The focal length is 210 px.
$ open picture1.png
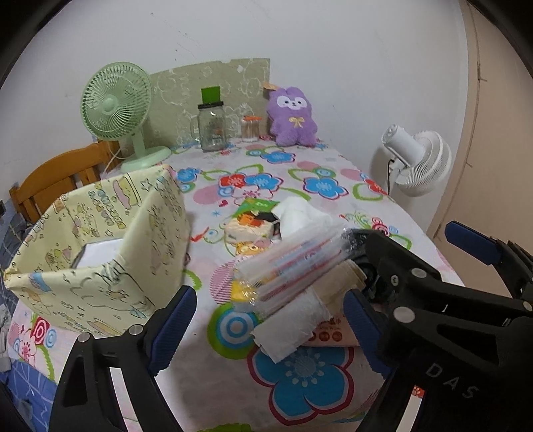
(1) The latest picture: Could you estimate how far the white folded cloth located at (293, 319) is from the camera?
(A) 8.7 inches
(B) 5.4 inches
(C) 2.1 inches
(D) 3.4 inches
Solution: B
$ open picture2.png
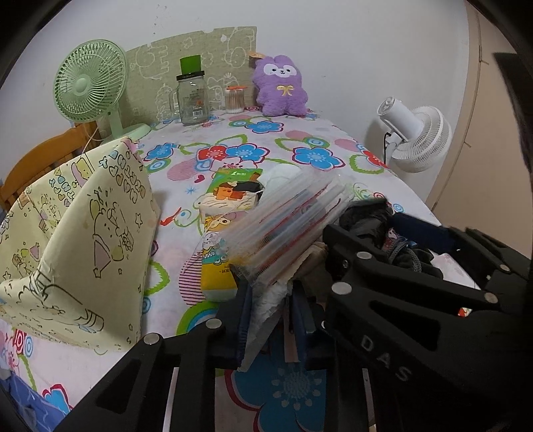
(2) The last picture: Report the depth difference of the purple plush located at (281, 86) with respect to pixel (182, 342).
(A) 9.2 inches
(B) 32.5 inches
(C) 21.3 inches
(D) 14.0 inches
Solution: D
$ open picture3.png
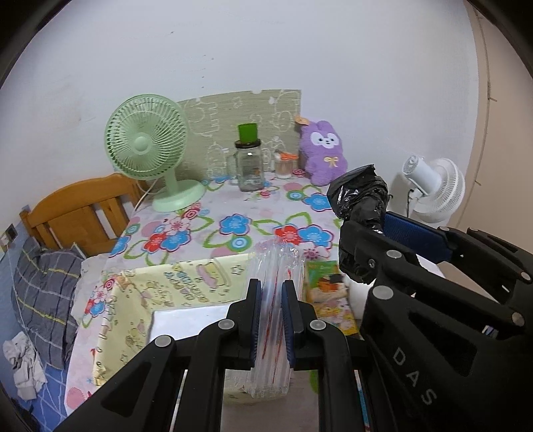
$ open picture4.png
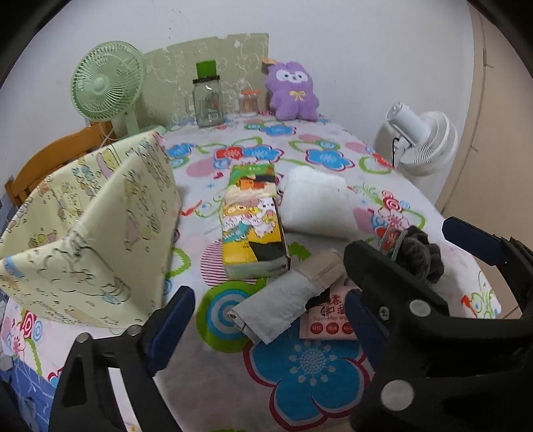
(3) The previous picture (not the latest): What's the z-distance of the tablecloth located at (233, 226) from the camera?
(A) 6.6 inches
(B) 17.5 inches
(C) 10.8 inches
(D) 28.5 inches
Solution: B
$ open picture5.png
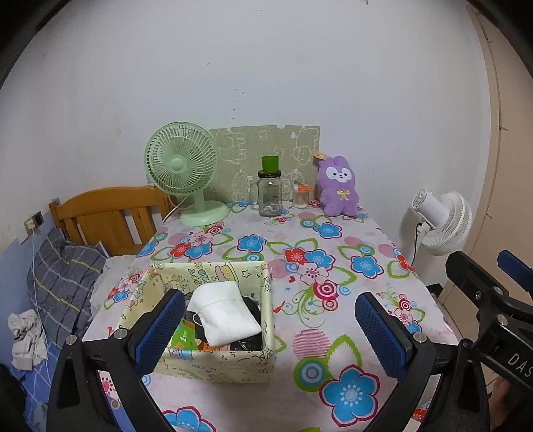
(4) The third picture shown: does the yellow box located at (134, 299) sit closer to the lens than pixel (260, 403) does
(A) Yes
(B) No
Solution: B
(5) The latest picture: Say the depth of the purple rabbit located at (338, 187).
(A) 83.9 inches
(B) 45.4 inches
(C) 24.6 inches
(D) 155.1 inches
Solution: C
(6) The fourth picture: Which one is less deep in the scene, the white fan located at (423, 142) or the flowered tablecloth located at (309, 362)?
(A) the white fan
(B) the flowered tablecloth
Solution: B
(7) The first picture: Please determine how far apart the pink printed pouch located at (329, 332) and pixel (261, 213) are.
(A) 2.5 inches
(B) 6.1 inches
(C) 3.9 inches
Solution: B
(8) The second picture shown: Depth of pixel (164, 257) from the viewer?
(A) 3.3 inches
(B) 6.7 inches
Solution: B
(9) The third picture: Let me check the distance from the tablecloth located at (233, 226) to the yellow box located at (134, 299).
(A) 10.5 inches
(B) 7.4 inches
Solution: A
